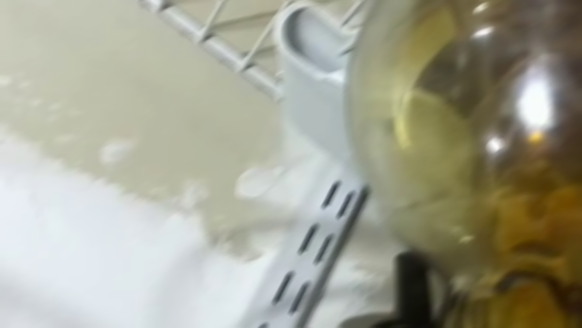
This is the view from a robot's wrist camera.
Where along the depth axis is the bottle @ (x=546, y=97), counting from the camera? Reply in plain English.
Somewhere near 127 mm.
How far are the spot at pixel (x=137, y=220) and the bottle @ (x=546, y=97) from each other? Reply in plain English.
Just about 275 mm.
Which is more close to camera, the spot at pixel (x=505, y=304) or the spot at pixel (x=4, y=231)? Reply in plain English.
The nearer one is the spot at pixel (x=505, y=304).
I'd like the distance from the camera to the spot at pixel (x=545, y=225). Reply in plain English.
That's 130 mm.
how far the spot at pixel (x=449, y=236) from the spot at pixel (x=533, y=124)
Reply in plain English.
Just about 28 mm.
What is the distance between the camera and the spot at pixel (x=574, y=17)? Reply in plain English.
Maybe 128 mm.
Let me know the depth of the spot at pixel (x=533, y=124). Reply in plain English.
Estimated at 127 mm.
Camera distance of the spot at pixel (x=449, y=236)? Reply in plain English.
139 mm from the camera.
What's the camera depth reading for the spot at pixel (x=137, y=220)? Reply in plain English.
Roughly 370 mm from the viewpoint.
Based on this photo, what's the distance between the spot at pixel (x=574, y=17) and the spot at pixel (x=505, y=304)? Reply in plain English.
Around 56 mm.
